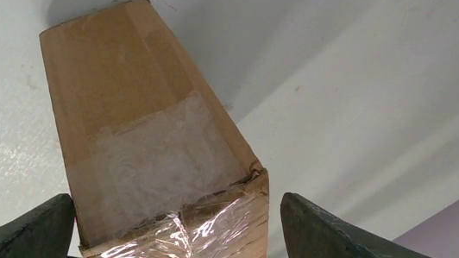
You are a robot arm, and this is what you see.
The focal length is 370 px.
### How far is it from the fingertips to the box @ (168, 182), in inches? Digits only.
0.4

